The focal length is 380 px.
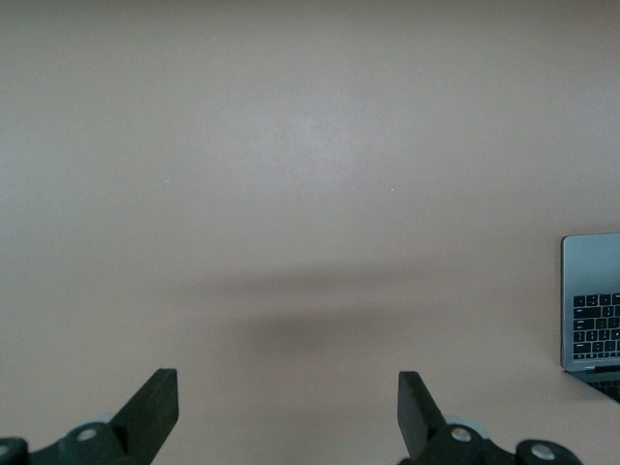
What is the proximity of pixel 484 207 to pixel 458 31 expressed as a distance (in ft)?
0.83

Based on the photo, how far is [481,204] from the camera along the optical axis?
551 millimetres

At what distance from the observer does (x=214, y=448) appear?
59.0 centimetres

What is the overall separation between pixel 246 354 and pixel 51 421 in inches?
12.93

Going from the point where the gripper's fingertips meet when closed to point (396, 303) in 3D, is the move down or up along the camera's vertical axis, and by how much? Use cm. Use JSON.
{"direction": "down", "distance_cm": 3.9}

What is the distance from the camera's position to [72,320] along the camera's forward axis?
56.9 cm

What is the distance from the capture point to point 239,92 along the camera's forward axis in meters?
0.53

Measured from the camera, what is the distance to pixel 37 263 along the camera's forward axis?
1.835 ft

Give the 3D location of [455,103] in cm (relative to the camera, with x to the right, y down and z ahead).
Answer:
(20.5, -19.2, 53.6)

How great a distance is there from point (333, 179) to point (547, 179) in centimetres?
31.5

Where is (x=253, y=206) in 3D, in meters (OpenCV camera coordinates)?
(-0.087, -0.044, 0.551)

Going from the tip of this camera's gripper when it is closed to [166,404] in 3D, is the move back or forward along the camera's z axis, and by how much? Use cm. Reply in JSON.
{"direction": "back", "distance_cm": 2.5}

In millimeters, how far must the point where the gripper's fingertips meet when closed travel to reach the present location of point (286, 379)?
444

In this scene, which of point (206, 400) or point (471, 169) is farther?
point (206, 400)

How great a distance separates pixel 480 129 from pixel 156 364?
60.0 cm

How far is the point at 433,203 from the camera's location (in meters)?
0.55

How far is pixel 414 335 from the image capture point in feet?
1.88

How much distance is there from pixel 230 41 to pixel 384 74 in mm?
223

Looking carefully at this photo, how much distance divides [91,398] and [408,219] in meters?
0.56

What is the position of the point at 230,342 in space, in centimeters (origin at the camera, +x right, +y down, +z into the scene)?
(-12.7, 16.1, 57.2)

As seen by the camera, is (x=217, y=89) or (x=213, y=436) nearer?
(x=217, y=89)

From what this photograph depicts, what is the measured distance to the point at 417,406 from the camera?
0.12 m

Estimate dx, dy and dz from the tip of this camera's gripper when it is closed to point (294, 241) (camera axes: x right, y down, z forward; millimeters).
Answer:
(-18, -55, 392)

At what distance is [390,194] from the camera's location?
1.803ft
